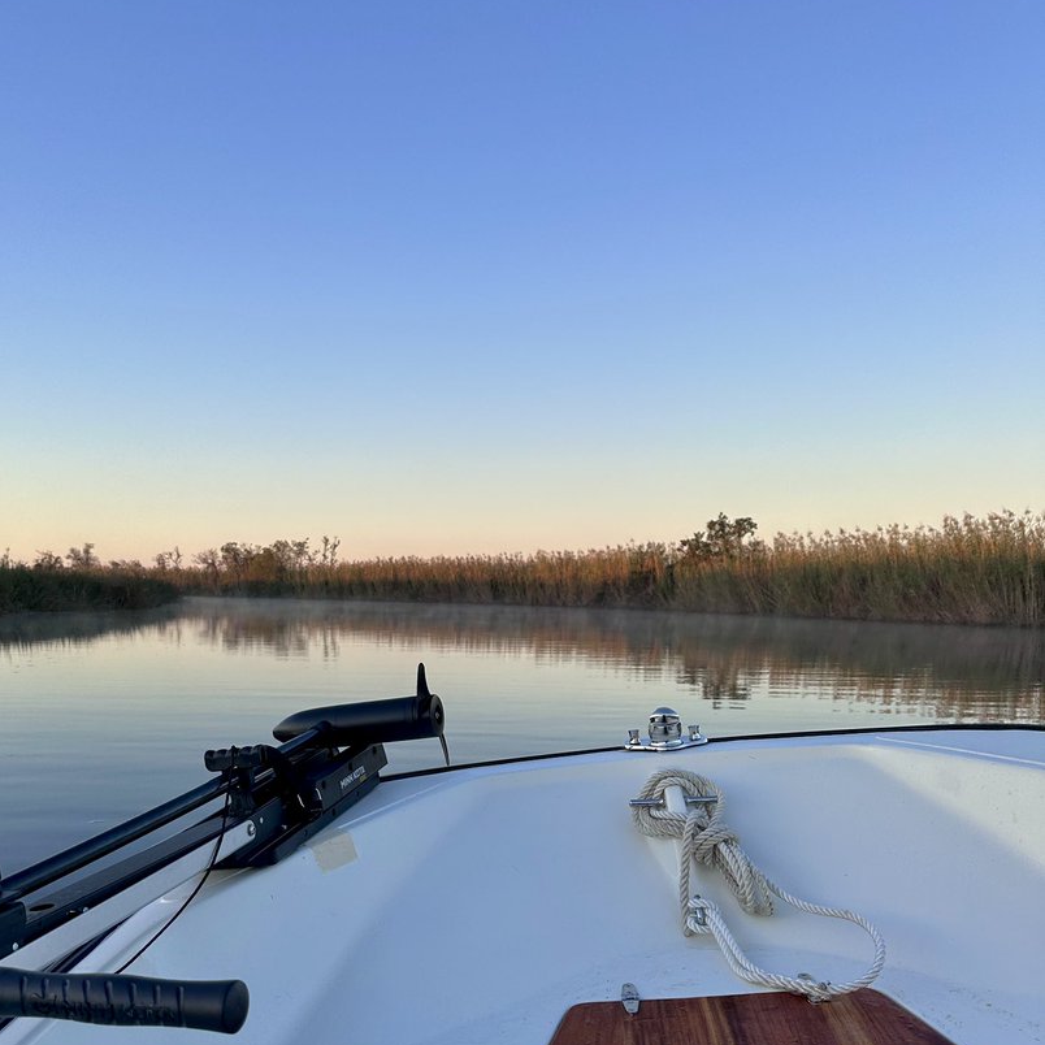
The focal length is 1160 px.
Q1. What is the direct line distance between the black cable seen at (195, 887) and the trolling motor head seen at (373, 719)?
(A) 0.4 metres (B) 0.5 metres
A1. B

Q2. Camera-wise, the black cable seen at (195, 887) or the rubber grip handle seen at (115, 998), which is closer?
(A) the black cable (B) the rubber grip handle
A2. B

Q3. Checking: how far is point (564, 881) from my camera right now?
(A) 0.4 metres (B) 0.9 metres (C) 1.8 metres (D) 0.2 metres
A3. C

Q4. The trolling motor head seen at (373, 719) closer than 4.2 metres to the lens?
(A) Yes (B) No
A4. A

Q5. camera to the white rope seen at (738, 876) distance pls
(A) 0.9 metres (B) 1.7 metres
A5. B

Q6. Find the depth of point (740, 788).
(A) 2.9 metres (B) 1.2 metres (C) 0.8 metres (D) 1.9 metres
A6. D

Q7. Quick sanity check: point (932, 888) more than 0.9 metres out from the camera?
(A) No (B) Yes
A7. B

